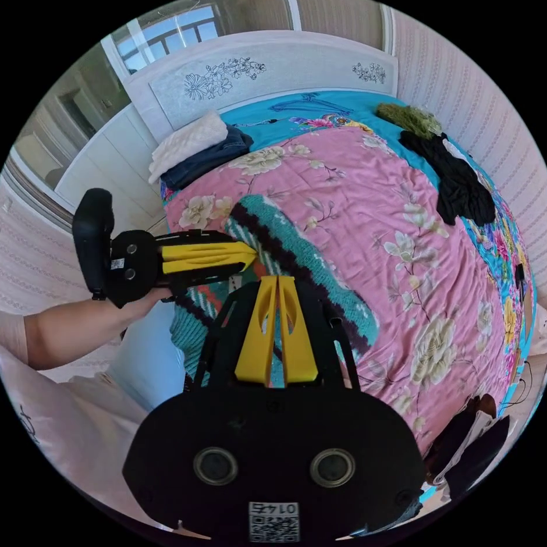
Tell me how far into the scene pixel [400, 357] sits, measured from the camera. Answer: I'd say 25.4 centimeters.
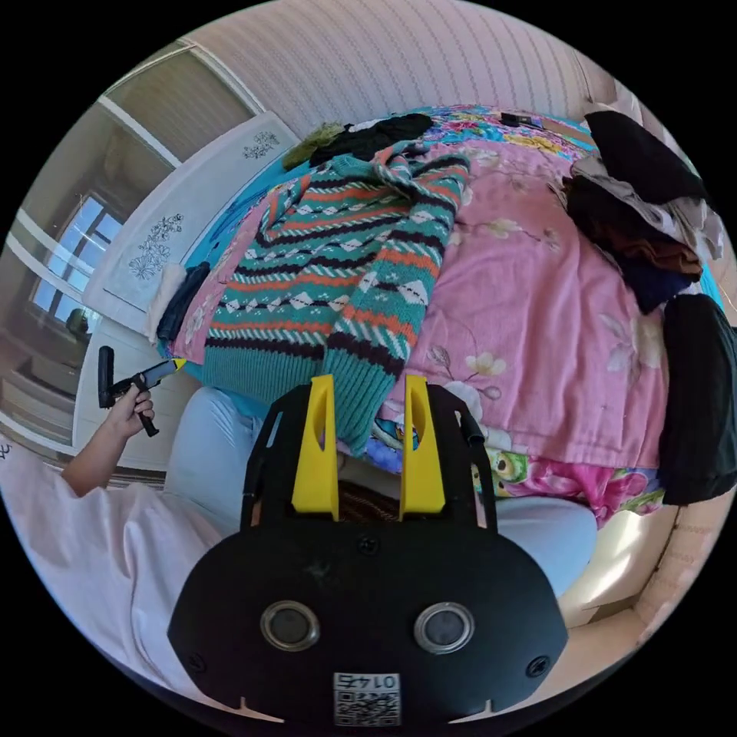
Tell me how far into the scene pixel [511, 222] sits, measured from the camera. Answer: I'd say 25.1 centimeters.
